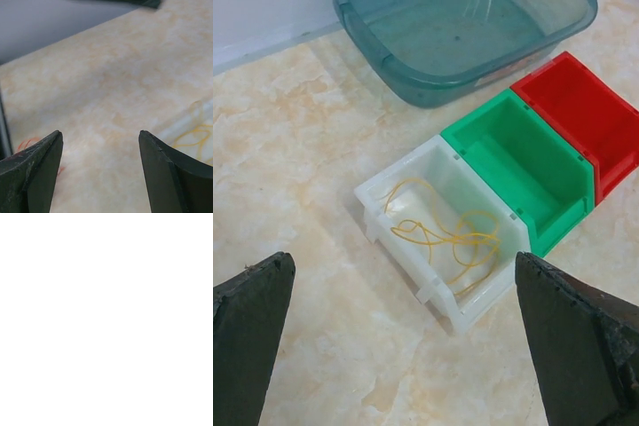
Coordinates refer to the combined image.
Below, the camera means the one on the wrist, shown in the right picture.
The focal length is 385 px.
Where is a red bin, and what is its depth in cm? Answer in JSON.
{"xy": [580, 116], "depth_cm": 54.1}
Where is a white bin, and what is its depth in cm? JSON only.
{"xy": [446, 235], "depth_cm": 46.5}
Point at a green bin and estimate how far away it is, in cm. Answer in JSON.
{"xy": [521, 164], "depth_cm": 51.6}
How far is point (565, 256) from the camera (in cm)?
47.9
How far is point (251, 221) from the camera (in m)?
0.442
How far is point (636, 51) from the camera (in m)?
0.658
